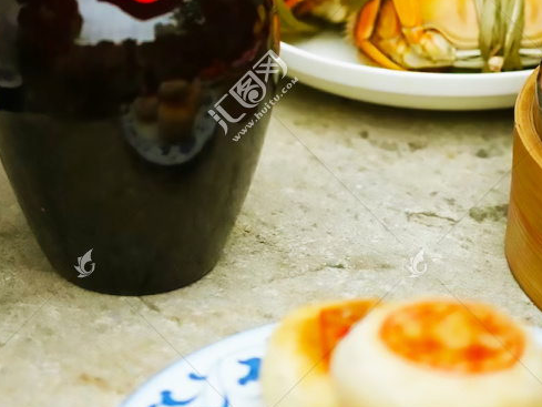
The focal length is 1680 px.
In the actual world, the black ceramic jar at (131,118) is how far from the round pastry with red mark at (442,384)? Answer: 6 inches
How far would I have to move to get from the surface at (259,59) to the surface at (366,277) in a straight line? Answer: 4 inches
what is distance between the surface at (210,171) and the surface at (320,189) Answer: 4 inches
Guess how far the surface at (366,277) is from the lens. Answer: 25 inches
How far from the camera would you say the black ceramic jar is? Answer: 22 inches
The round pastry with red mark at (442,384) or the surface at (210,171): which one is farther away from the camera? Answer: The surface at (210,171)
Tell me how far into the scene the surface at (320,189) sits, measured from the camera. Answer: 27 inches
